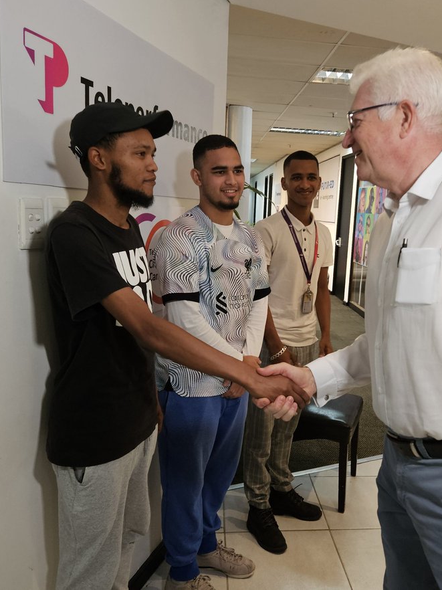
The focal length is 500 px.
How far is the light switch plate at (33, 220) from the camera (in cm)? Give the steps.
Opposite edges: (32, 197), (32, 249)
Physical size ≈ 14.4 cm
Size in the image = 249 − 197 = 52 px
Depth = focal length × physical size ÷ size in the image = 500 × 14.4 ÷ 52 = 138.5 cm
